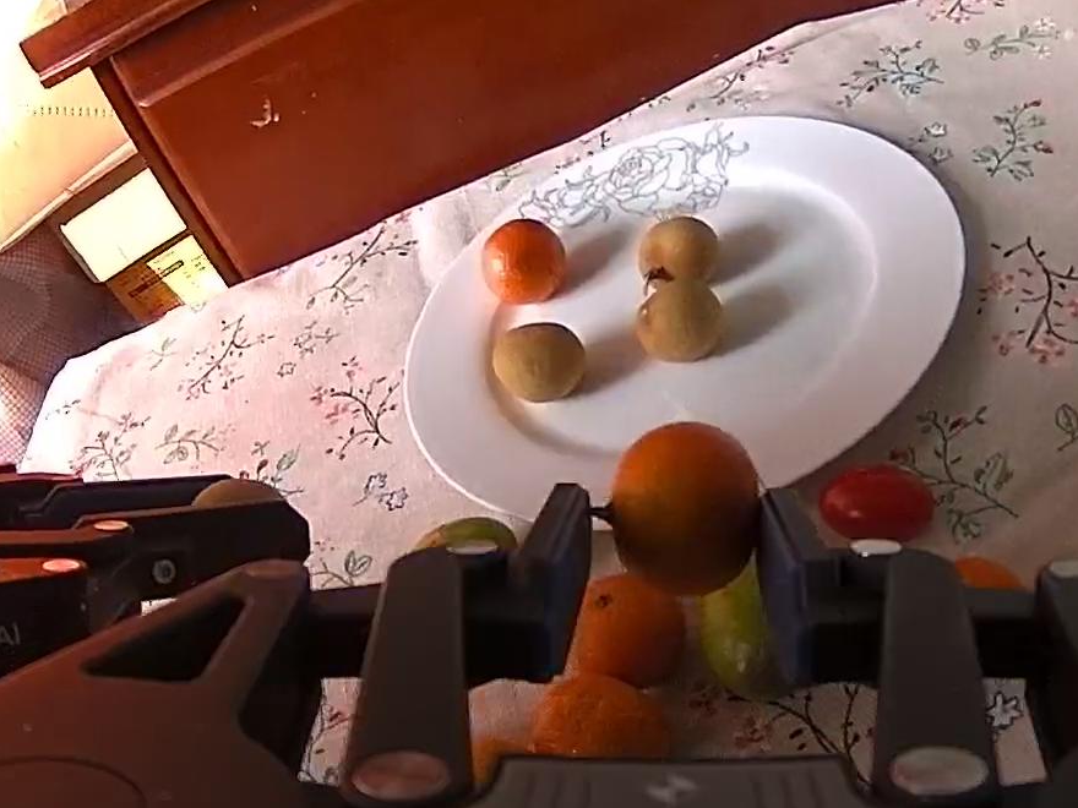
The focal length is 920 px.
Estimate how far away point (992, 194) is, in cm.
31.7
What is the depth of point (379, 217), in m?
0.456
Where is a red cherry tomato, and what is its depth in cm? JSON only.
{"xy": [875, 500], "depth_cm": 22.9}
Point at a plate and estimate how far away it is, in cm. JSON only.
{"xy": [840, 268], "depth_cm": 31.5}
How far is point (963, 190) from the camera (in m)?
0.324
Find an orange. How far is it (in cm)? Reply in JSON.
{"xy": [684, 506], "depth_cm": 13.6}
